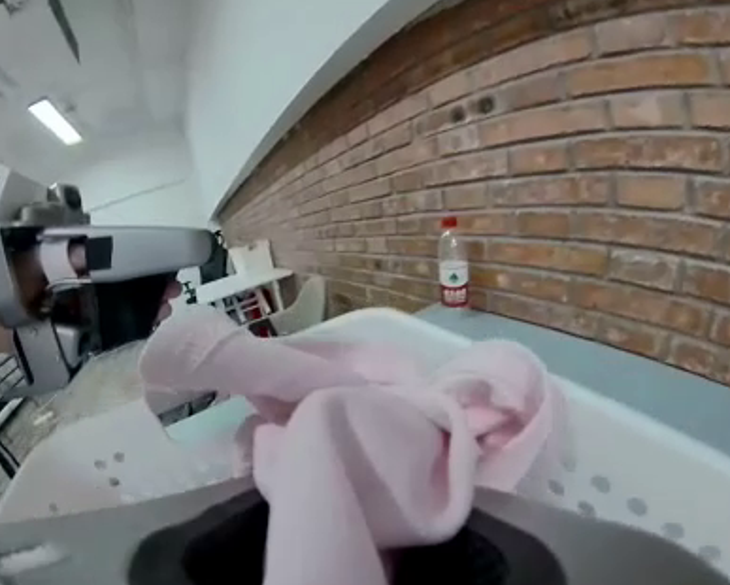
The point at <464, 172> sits 23.7 in from the camera.
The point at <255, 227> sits 85.6 in from the camera.
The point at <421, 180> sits 28.1 in from the camera.
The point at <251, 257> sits 75.3 in from the camera.
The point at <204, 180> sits 109.3 in from the camera.
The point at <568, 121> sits 15.6 in from the camera.
